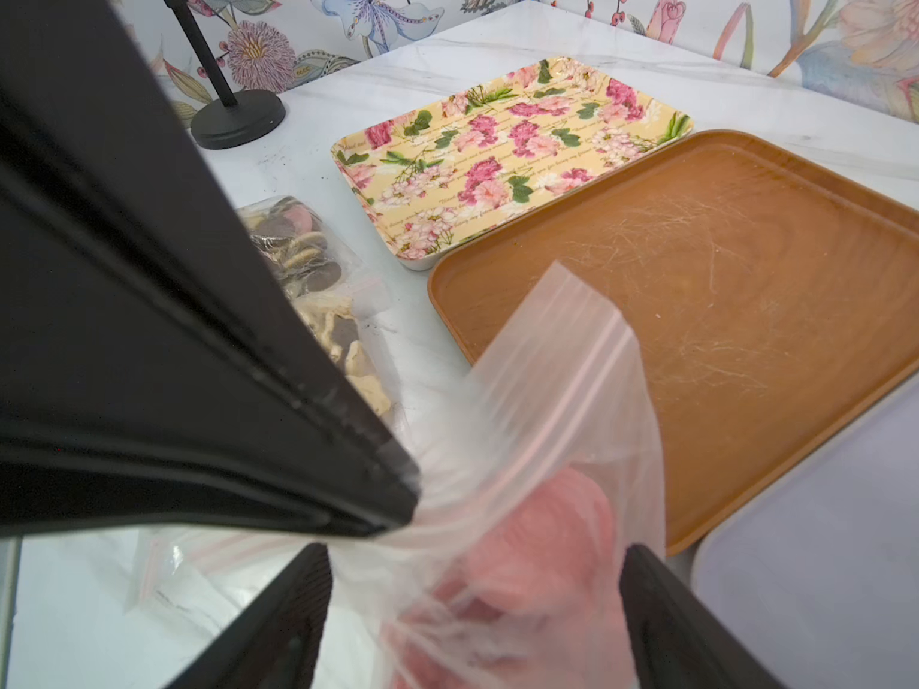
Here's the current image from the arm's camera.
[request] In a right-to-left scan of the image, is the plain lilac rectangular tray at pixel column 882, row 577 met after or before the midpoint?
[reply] before
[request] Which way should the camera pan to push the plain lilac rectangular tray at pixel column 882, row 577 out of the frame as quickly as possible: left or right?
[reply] left
